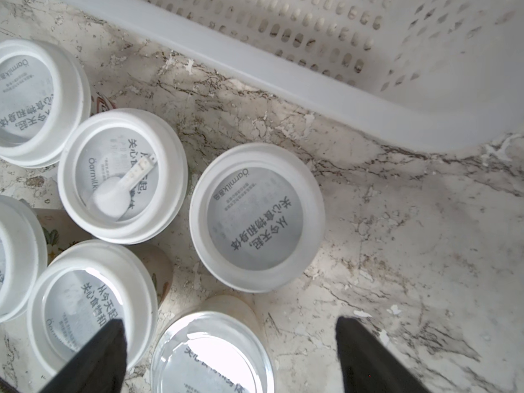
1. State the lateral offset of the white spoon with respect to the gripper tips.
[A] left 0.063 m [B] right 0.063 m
A
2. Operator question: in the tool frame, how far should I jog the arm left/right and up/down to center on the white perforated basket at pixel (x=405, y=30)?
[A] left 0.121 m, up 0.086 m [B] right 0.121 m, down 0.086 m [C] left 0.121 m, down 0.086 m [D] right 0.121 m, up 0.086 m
D
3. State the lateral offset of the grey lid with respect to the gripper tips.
left 0.007 m
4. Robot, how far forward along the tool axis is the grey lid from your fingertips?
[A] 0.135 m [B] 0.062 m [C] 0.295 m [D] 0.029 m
D
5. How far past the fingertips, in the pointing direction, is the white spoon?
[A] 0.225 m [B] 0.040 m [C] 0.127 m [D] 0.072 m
D
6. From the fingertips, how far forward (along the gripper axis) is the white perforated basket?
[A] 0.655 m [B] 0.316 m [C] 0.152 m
C
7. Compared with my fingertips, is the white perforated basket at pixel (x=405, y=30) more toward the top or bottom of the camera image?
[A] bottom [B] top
B
